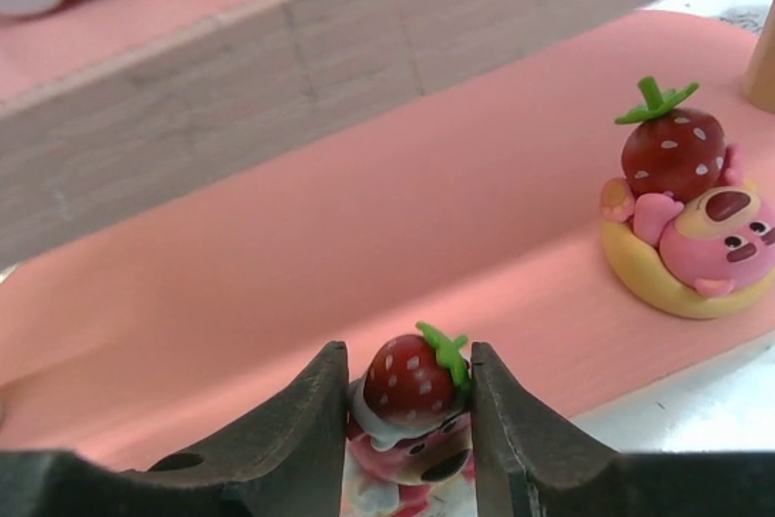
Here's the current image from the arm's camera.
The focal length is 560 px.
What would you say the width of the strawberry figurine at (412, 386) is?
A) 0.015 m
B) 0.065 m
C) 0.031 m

C

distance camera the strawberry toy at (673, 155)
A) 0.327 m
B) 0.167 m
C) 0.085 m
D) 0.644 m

B

